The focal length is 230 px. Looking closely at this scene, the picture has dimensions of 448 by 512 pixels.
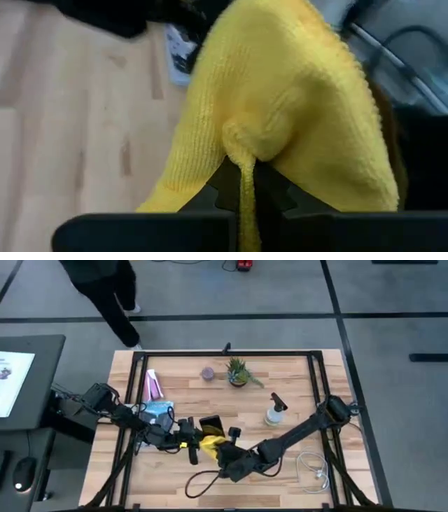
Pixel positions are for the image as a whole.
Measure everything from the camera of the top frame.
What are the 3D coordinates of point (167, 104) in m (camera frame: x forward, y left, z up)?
(0.295, 0.073, 0.030)

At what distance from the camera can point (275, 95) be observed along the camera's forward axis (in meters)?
0.09

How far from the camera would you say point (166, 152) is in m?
0.26

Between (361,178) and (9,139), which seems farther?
(9,139)

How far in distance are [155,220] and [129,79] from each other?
0.30 meters

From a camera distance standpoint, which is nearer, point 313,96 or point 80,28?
point 313,96

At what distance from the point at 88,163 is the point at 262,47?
8.08 inches

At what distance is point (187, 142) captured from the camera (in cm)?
9.4

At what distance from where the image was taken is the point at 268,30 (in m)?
0.09

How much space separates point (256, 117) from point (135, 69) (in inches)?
10.56

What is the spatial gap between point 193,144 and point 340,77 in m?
0.06

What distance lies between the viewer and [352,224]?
0.109 feet

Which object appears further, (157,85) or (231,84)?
(157,85)

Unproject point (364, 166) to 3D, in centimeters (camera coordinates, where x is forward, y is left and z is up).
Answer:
(7.8, -4.9, -1.4)

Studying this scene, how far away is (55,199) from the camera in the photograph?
0.625ft

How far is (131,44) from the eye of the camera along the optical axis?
334mm

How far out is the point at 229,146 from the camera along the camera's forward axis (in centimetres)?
9.0
